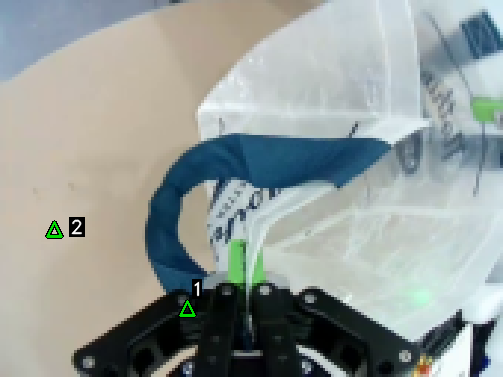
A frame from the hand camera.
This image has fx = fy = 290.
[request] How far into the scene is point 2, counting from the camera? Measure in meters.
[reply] 0.314
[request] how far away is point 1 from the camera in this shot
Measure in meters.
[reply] 0.099
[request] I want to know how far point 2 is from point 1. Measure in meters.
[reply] 0.313
